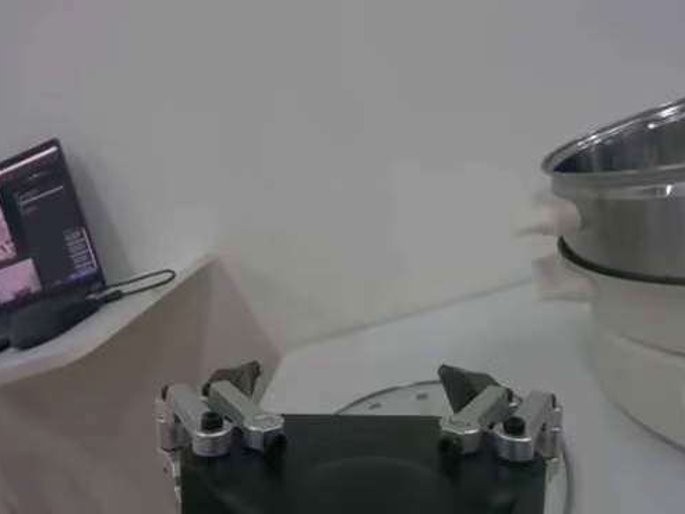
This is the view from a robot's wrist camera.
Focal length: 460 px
What distance is there between the spot at x=253, y=141 and the spot at x=285, y=34 (centimetres)? Reply in plain English. Answer: The distance of the spot at x=253, y=141 from the spot at x=285, y=34 is about 16.9 centimetres.
How far does the spot at x=622, y=382 lie from the point of view of this shot (centimetres)? Reply in plain English. Answer: The spot at x=622, y=382 appears at a camera distance of 37.3 centimetres.
Checking: how far is the spot at x=303, y=338 from my camera right now (centimetres)? Reply in plain English. Answer: The spot at x=303, y=338 is at a depth of 82.4 centimetres.
What depth would a depth sensor at the camera report for the spot at x=321, y=326 (centimetres)? Reply in plain English. Answer: The spot at x=321, y=326 is at a depth of 81.4 centimetres.
Which one is closer to the lens, the spot at x=253, y=141 or the spot at x=31, y=370, in this image? Reply in plain English. Answer: The spot at x=253, y=141 and the spot at x=31, y=370 differ in depth, and the closer of them is the spot at x=31, y=370.
Estimate depth: the spot at x=285, y=34. (Unit: centimetres) Reply in plain English. Answer: The depth of the spot at x=285, y=34 is 70.3 centimetres.
